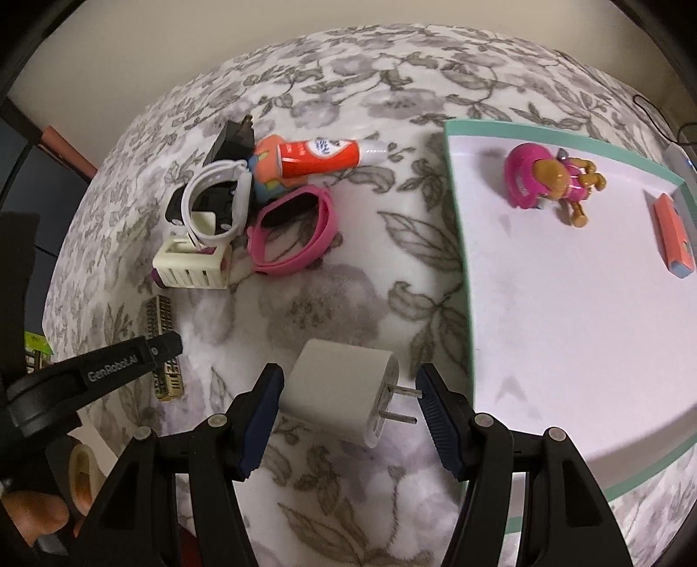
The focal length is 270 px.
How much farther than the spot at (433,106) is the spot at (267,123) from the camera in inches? 1.8 inches
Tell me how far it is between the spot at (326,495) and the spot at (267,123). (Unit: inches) 12.4 inches
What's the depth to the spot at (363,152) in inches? 6.2 inches
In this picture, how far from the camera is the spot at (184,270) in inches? 5.9 inches
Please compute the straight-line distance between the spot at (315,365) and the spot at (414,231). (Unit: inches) 3.8 inches
